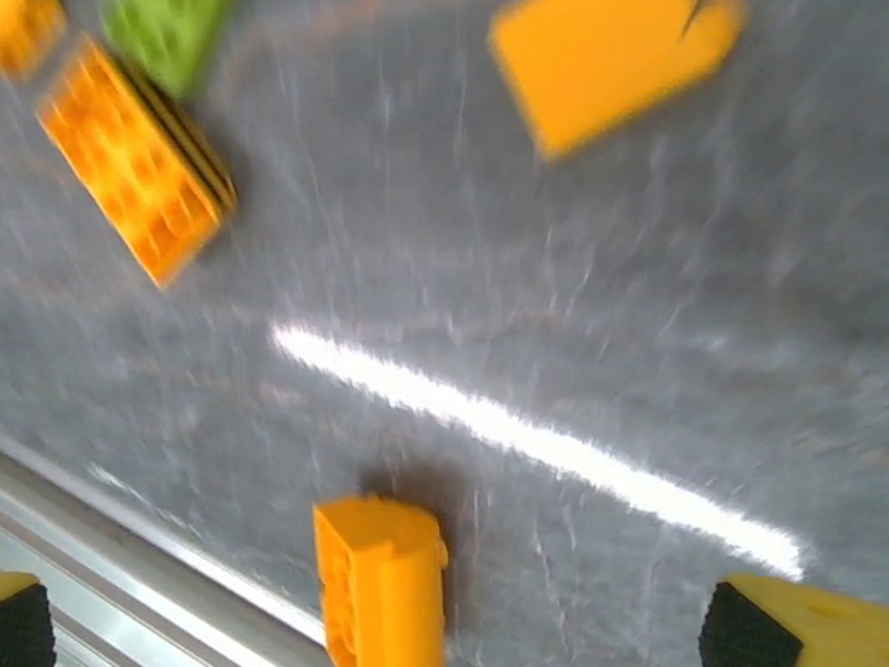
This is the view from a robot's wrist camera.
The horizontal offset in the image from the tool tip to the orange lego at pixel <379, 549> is 1 mm to the right.
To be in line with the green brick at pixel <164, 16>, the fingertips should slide 59 mm to the left.
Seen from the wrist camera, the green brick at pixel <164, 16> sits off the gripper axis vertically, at 74 mm up.
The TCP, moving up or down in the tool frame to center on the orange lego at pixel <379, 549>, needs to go 48 mm down.
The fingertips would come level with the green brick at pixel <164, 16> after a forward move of 141 mm.
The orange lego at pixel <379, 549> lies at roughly 171 mm from the camera.
